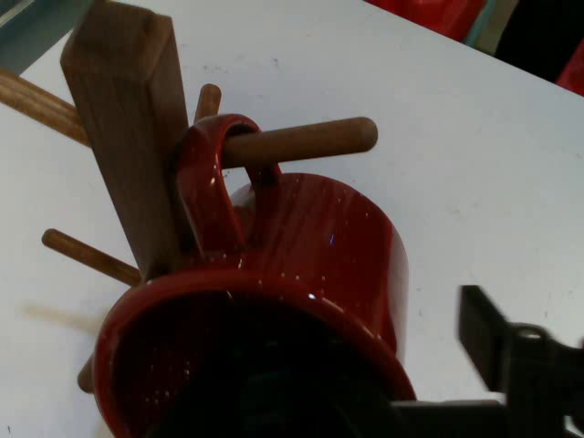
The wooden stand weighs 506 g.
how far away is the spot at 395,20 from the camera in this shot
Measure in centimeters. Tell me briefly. 61.9 cm, roughly.
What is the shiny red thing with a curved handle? a mug
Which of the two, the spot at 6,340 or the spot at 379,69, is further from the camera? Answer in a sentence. The spot at 379,69 is further.
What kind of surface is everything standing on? a white tabletop
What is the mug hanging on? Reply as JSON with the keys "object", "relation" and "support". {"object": "mug", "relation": "hanging on", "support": "wooden peg"}
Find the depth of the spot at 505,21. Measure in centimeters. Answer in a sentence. It's about 104.5 cm away.
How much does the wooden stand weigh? 506 g
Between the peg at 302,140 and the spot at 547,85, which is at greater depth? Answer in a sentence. That's the spot at 547,85.
